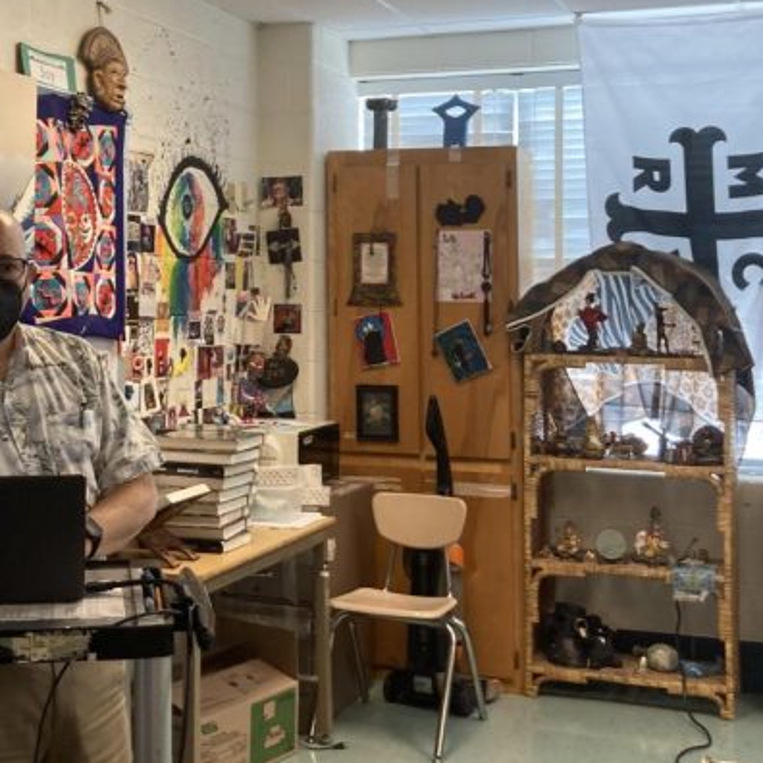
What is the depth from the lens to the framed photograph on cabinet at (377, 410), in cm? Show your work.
Edges: (377, 384), (377, 443)
Actual size across the view ≈ 24.7 cm
Size in the image = 443 - 384 = 59 px
Focal length ≈ 1300 px
Distance from the camera = focal length * actual size / size in the image = 1300 * 24.7 / 59 = 544.2 cm
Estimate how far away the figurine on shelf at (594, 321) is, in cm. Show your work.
Edges: (588, 292), (597, 351)
Actual size across the view ≈ 23.6 cm
Size in the image = sqrt((597 - 588)^2 + (351 - 292)^2) = 60 px
Distance from the camera = focal length * actual size / size in the image = 1300 * 23.6 / 60 = 511.3 cm
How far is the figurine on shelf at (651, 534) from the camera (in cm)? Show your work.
Edges: (653, 506), (652, 565)
Actual size across the view ≈ 22.9 cm
Size in the image = sqrt((653 - 652)^2 + (565 - 506)^2) = 59 px
Distance from the camera = focal length * actual size / size in the image = 1300 * 22.9 / 59 = 504.6 cm
